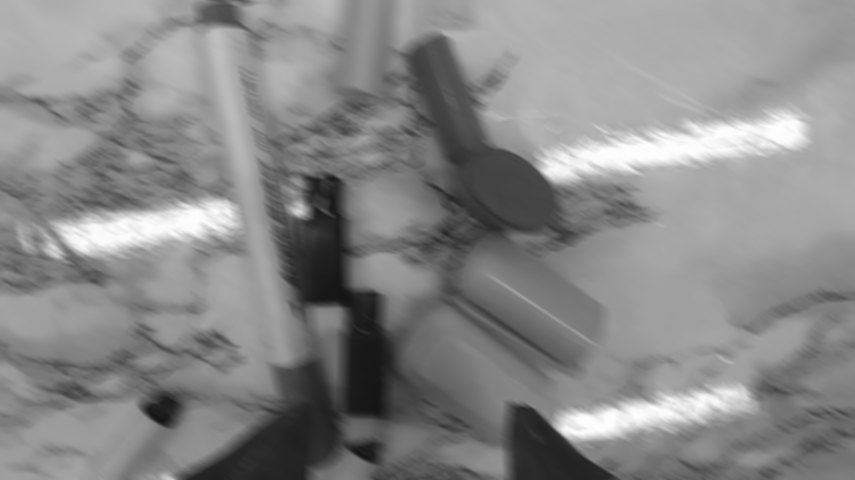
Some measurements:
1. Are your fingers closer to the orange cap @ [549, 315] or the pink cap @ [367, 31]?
orange cap
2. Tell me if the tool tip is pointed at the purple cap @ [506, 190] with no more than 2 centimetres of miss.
no
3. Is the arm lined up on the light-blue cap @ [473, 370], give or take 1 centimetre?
no
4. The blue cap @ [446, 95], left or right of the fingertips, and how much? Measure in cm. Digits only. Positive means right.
+0.8
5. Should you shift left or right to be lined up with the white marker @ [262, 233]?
left
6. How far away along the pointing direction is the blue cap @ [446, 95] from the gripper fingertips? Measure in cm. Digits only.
7.4
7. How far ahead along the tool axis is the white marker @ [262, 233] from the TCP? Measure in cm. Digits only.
5.0
